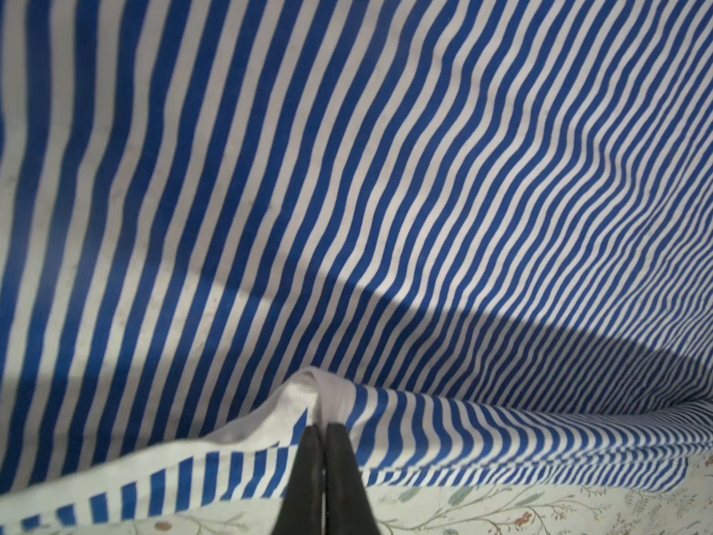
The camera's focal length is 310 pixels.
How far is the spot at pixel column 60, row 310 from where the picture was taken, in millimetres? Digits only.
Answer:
99
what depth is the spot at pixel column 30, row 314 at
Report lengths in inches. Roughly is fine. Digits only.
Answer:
4
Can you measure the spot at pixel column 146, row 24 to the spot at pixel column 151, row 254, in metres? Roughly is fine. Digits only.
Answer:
0.07
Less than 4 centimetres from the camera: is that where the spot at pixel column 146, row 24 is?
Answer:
No
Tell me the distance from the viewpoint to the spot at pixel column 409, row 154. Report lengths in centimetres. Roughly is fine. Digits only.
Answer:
13
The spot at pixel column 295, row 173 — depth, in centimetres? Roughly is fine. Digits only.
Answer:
11
